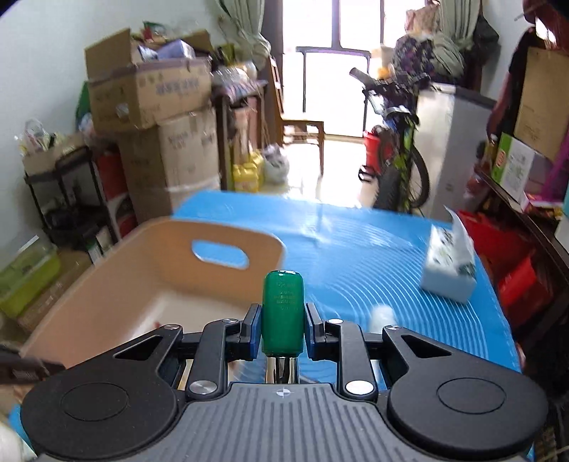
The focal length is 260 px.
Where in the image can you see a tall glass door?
(341, 68)

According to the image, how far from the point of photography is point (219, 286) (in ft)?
1.221

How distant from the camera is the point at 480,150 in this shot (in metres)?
1.063

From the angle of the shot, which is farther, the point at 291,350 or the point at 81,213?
the point at 81,213

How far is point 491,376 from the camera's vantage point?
4.9 centimetres

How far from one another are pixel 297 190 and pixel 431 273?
1544 mm

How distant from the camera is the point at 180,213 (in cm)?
60.6

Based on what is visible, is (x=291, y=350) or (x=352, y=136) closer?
(x=291, y=350)

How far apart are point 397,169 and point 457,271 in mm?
510

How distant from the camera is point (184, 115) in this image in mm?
927

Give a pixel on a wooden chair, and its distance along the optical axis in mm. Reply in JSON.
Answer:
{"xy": [303, 122], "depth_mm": 1852}

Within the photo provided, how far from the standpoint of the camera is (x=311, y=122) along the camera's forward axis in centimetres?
183.2

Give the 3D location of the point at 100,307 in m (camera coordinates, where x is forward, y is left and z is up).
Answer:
(0.265, 0.227, -0.070)

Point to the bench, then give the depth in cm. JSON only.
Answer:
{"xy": [356, 249], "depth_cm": 49.2}

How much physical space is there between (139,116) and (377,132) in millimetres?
1862

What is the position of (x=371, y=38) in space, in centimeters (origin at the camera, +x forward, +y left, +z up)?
(219.4, -100.5, 243.8)

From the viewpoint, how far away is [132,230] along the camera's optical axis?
1.145m

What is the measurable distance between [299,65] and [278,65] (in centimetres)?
82.5

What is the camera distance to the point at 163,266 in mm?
369

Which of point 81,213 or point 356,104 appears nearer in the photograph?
point 81,213
